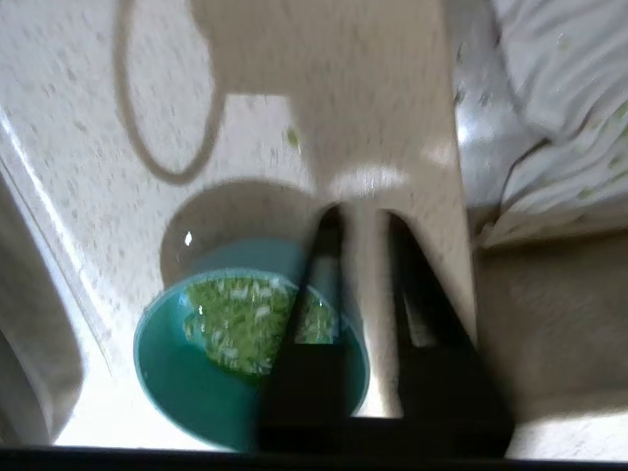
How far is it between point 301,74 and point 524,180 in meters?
0.319

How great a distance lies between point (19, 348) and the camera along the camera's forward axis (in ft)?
0.890

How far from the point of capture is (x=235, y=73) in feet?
0.662

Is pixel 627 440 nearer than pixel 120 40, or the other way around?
pixel 120 40

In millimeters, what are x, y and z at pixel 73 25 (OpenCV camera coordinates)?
(-112, -98, 198)

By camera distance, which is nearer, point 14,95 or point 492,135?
point 14,95

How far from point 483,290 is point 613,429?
16.7 cm

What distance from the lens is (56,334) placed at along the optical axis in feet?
0.870

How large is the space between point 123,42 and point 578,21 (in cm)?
37.5

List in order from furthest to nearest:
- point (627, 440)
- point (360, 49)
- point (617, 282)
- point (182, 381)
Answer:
point (617, 282), point (627, 440), point (182, 381), point (360, 49)

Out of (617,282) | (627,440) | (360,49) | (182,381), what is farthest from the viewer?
(617,282)

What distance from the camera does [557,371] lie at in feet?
1.021

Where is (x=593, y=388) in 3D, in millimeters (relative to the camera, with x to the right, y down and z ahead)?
(197, 109, 290)

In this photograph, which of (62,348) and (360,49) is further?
(62,348)

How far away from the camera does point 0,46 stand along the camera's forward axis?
202 mm

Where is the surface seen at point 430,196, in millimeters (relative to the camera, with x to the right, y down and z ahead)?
(61, -20, 219)

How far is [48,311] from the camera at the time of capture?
25.9 centimetres

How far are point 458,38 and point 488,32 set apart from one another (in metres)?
0.027

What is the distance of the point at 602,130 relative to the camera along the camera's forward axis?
15.24 inches

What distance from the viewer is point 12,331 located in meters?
0.267

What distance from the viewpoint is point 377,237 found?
0.753ft

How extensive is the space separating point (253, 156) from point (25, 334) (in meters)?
0.189
